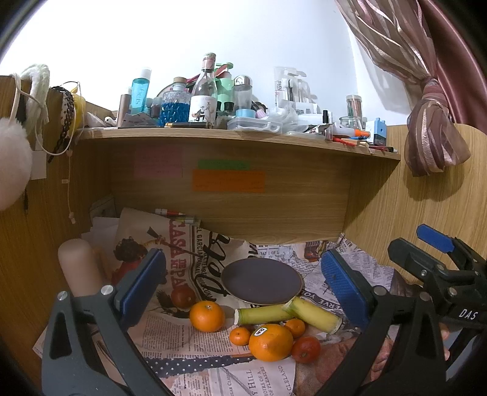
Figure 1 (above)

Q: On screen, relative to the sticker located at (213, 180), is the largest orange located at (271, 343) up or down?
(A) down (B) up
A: A
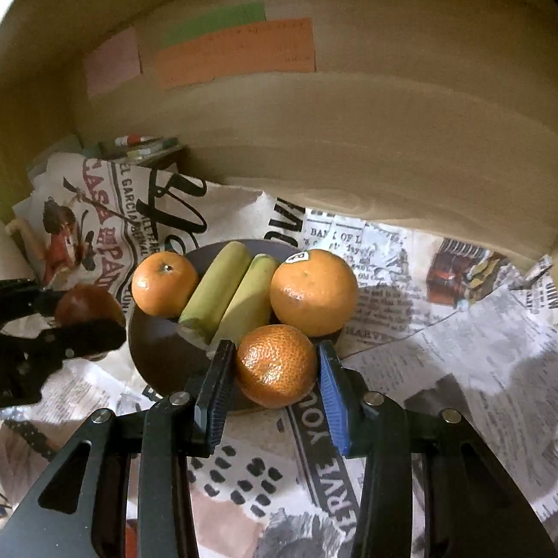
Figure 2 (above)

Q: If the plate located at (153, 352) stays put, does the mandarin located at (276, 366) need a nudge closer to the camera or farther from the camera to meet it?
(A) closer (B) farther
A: B
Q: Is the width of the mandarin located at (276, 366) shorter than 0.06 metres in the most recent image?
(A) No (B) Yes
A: B
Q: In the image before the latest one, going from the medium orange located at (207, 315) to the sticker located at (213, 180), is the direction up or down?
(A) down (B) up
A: B
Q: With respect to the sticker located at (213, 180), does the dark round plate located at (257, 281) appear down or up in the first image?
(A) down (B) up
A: A
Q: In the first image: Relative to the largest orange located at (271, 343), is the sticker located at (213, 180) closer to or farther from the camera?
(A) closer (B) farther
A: B
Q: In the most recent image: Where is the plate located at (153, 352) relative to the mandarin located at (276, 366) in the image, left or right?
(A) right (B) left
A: B
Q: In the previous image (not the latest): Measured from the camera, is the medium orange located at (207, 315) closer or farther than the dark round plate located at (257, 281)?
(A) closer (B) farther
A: A
